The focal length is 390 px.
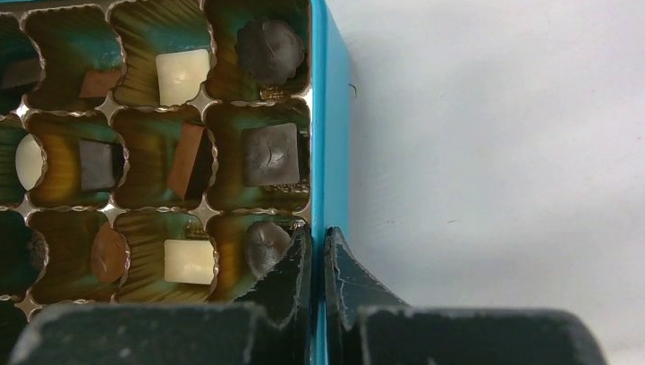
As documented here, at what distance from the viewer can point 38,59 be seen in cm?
18.6

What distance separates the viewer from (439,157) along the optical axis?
191 millimetres

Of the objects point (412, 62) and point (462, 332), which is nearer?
point (462, 332)

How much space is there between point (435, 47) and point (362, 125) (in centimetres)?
5.1

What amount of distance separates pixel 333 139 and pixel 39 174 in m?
0.152

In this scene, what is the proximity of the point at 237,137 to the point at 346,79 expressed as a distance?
56mm

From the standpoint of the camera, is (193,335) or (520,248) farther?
(520,248)

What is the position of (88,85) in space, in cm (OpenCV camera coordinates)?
(-11.3, -4.7, 18.7)

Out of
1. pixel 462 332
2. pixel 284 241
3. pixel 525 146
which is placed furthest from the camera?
pixel 525 146

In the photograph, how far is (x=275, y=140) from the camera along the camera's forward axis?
0.550ft

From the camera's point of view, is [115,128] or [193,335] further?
[115,128]

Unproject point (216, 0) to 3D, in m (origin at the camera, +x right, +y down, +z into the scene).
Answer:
(-0.041, -0.070, 0.149)

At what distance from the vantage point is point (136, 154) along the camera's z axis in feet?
0.567

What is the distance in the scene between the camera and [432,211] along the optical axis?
7.58 inches

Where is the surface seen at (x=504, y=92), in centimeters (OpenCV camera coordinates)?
(8.7, -4.3, 18.5)

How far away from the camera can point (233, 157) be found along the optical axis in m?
0.171

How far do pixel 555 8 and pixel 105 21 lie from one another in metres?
0.202

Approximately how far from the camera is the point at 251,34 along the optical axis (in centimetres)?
16.2

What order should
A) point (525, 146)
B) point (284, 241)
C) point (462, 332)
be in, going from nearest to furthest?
point (462, 332)
point (284, 241)
point (525, 146)

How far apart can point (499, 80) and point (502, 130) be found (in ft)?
0.078

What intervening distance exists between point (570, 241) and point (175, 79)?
20.2 centimetres

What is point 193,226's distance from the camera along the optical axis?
0.185 meters

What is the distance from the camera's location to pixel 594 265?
0.596ft
